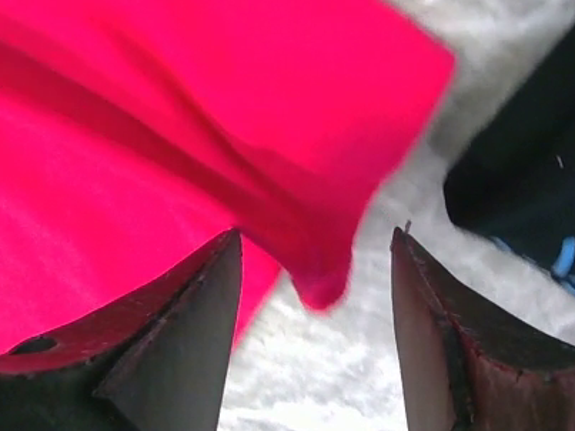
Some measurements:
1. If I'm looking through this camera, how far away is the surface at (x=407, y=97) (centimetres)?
Around 15.3 cm.
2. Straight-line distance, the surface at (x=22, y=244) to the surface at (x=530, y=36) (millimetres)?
Around 177 mm.
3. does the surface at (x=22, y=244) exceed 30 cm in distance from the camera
No.
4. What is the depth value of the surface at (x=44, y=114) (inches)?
Around 6.6 in.
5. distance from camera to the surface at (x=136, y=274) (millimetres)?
Around 206 mm.
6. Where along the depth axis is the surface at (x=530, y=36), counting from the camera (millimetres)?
Around 142 mm.
